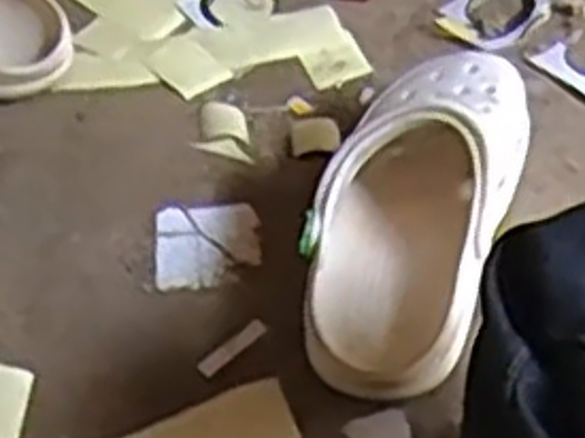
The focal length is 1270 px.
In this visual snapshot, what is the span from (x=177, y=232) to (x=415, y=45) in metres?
0.253

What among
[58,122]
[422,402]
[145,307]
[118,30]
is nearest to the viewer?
[422,402]

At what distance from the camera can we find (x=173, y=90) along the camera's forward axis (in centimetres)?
85.5

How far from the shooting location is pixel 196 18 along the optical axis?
0.903 m

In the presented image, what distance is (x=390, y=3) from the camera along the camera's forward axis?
36.36 inches

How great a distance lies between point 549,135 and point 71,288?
30.0cm

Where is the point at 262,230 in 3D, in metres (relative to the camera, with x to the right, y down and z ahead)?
(-0.018, 0.007, 0.754)

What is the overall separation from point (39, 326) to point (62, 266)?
0.045m

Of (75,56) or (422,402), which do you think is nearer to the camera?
(422,402)

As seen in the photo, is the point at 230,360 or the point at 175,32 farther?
the point at 175,32

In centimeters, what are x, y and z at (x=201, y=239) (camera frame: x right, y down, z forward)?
(-5.3, 1.2, 74.7)

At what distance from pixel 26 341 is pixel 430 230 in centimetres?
23.1

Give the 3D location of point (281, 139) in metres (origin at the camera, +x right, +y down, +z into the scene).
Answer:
(-0.007, -0.052, 0.836)

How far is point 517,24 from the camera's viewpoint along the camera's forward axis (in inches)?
34.02

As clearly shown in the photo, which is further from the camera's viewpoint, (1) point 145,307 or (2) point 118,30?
(2) point 118,30

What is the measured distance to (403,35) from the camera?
0.912 m

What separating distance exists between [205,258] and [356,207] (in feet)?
0.303

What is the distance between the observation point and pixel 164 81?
0.861 m

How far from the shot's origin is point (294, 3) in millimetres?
926

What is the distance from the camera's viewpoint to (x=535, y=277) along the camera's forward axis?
449mm

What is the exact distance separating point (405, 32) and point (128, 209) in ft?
0.862

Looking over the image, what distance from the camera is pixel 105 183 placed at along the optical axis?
78.4 centimetres

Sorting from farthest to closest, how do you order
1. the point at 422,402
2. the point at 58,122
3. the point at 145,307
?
the point at 58,122
the point at 145,307
the point at 422,402
